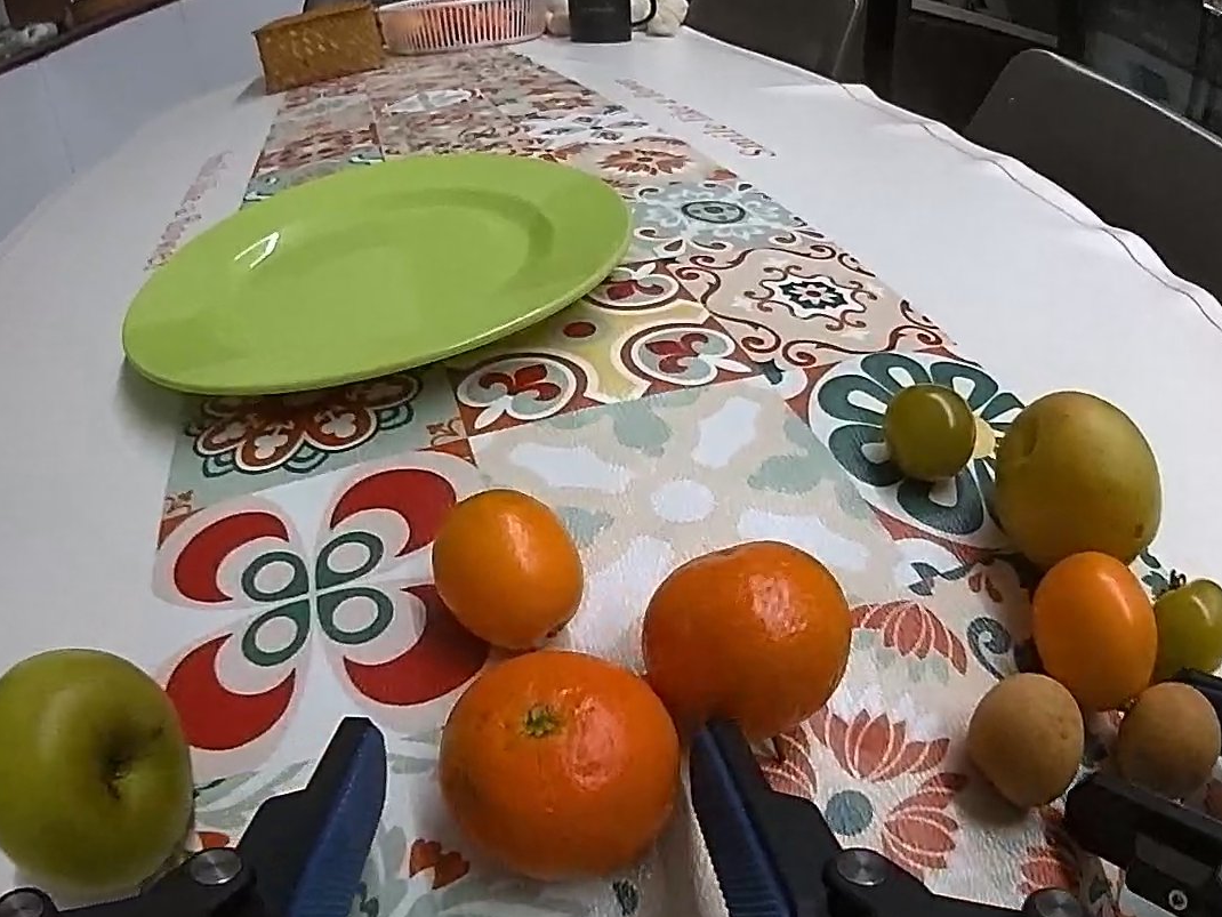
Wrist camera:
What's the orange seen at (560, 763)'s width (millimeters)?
roughly 41 millimeters
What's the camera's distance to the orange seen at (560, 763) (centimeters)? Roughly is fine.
The depth is 11 centimeters.
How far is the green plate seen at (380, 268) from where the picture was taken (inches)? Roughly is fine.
11 inches from the camera.
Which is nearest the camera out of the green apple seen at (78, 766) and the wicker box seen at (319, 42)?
Closer: the green apple
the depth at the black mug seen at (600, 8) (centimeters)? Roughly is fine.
That's 71 centimeters.
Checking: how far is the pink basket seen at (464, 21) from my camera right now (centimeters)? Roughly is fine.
74 centimeters or so.
